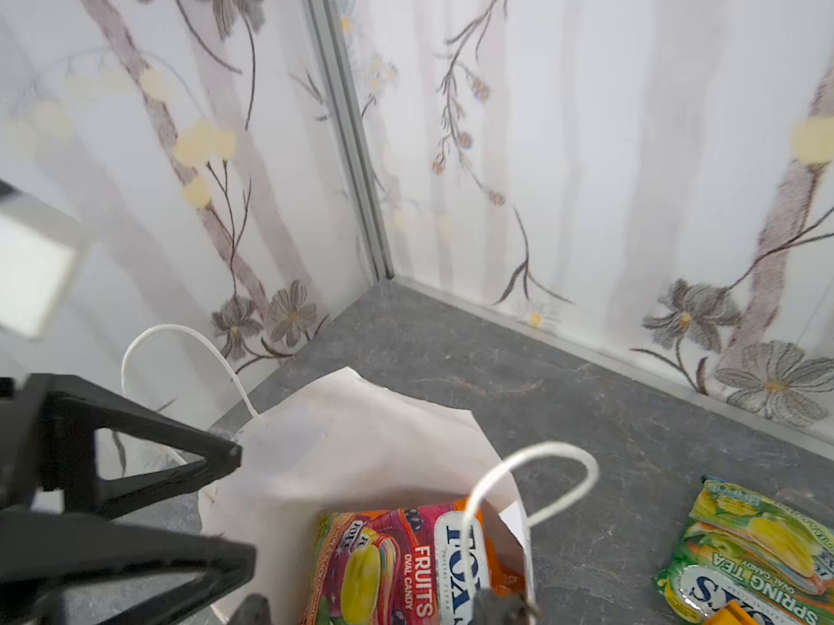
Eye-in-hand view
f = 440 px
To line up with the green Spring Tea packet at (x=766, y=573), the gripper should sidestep right.
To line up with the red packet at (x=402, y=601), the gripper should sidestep right.
